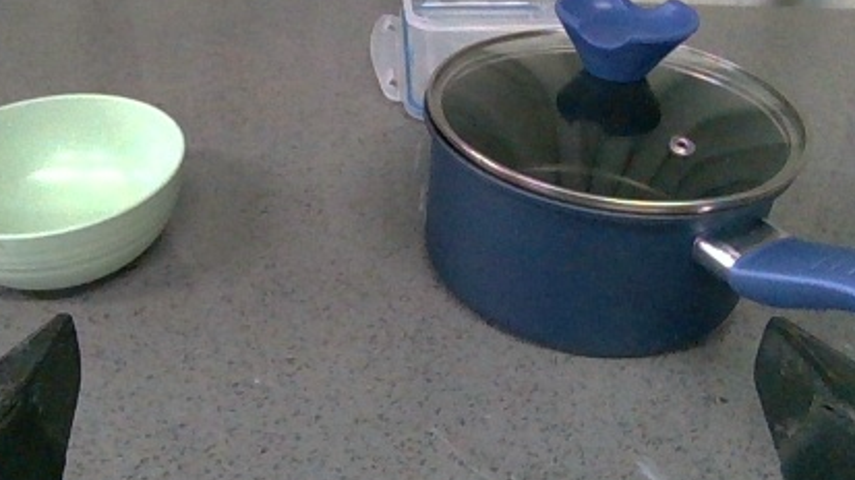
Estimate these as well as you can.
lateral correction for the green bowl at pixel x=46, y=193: left
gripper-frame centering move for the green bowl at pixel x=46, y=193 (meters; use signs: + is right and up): [-0.17, -0.18]
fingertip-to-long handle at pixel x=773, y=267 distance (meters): 0.25
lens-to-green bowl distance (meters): 0.46
